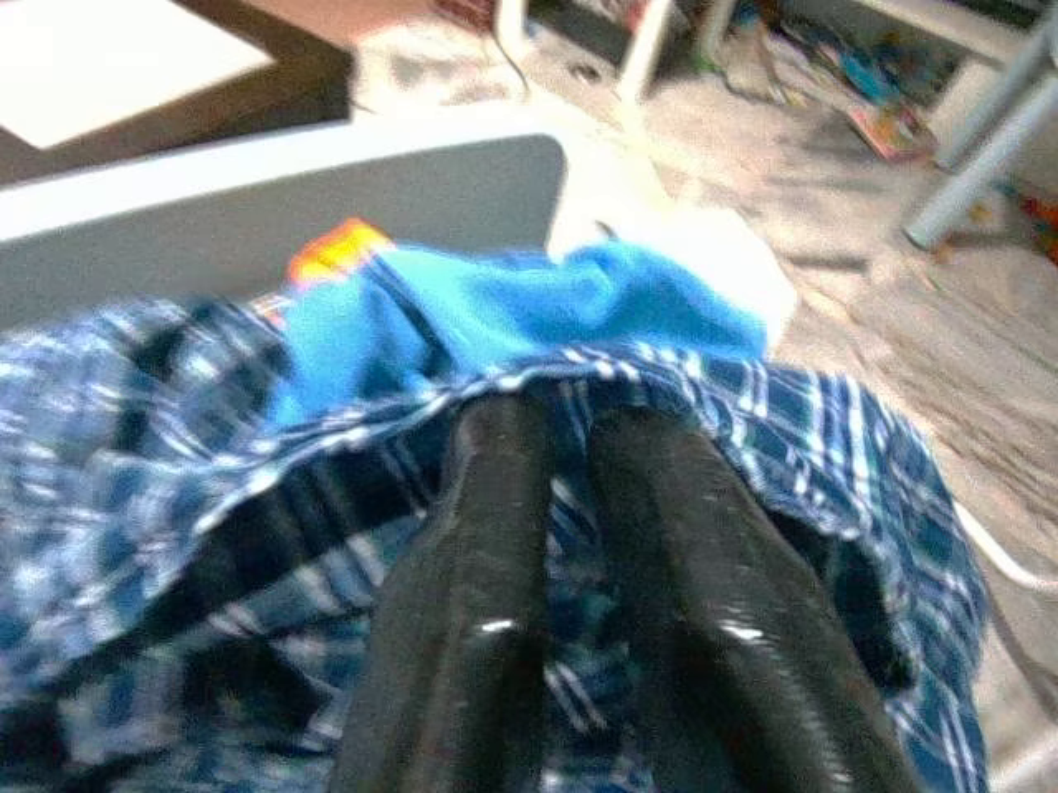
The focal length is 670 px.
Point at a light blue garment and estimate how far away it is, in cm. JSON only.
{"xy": [417, 318], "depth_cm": 18.5}
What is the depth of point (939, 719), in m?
0.165
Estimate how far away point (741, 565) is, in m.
0.062
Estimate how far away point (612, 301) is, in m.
0.188
